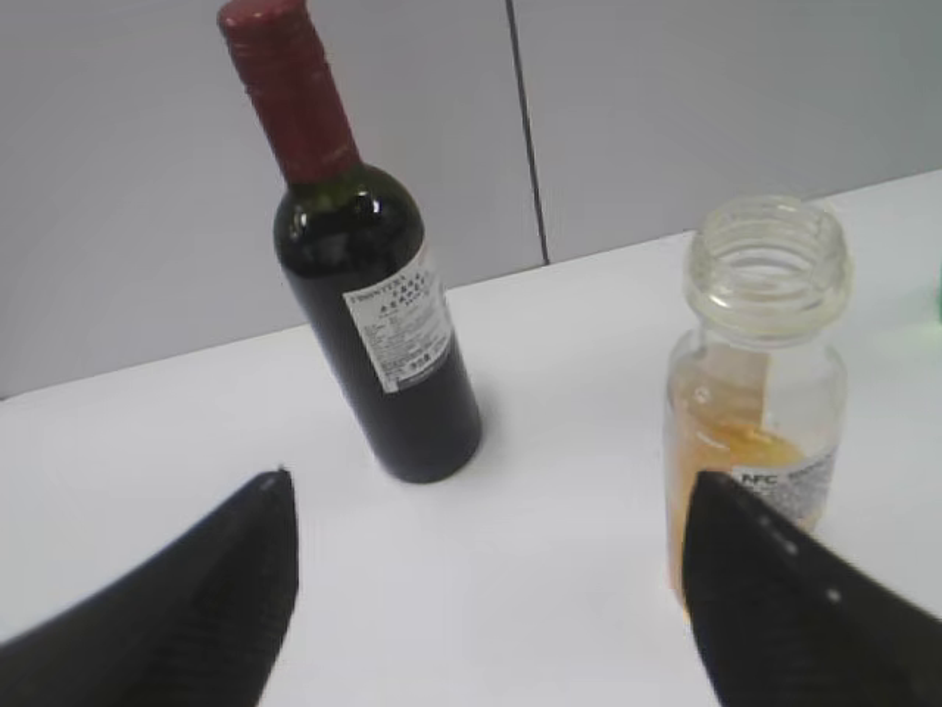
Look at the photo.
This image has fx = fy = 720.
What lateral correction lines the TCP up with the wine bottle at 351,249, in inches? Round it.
Maybe 2 inches left.
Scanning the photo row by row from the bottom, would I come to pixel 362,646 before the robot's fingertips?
Yes.
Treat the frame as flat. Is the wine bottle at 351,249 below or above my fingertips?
In the frame, the wine bottle at 351,249 is above the fingertips.
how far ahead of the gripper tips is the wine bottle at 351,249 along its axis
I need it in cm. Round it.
16 centimeters more.
